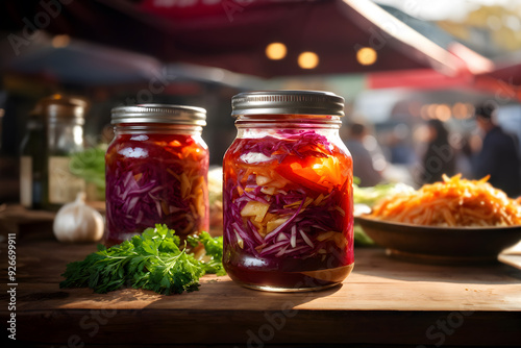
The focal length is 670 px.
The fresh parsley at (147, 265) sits 465 millimeters from the camera.
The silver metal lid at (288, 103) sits 440 millimeters from the camera.
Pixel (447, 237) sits 519 millimeters from the camera.
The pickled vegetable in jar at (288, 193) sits 433 millimeters from the camera.
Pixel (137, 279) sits 460 millimeters from the camera.
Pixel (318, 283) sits 453 millimeters from the camera.
